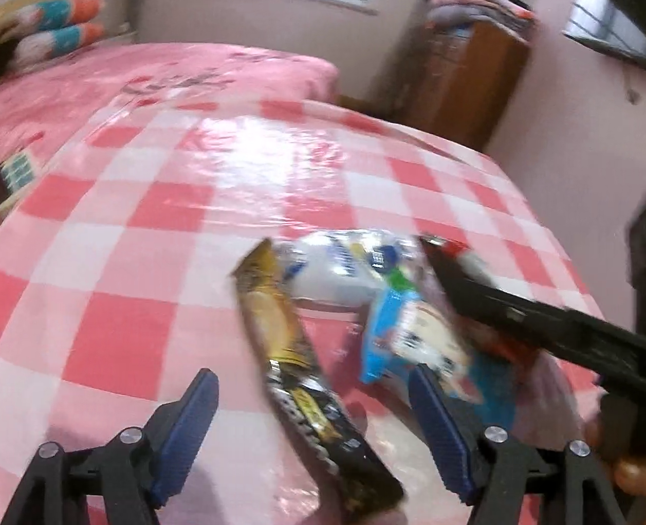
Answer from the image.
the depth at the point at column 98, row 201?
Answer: About 19.7 cm
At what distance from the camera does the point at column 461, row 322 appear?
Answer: About 15.3 cm
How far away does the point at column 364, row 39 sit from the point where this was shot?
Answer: About 195.4 cm
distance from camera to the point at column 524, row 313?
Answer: About 12.3 cm
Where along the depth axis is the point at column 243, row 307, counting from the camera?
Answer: About 16.5 cm
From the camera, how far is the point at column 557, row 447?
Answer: About 14.0 cm
